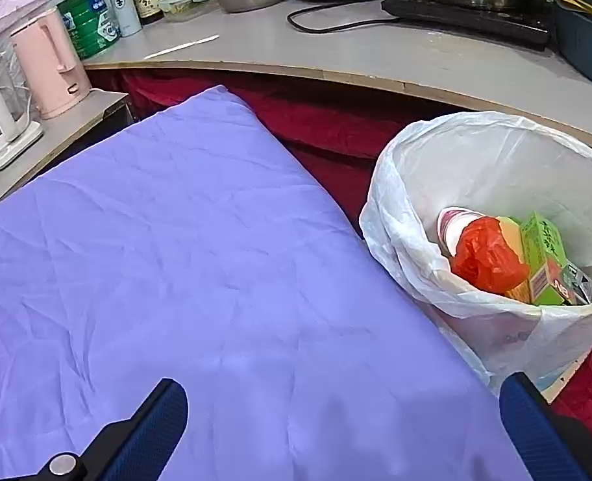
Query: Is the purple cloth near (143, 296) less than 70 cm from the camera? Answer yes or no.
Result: yes
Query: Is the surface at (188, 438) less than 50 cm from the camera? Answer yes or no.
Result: yes
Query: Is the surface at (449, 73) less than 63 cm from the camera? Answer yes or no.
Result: yes
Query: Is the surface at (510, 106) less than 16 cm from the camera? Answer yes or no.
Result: no
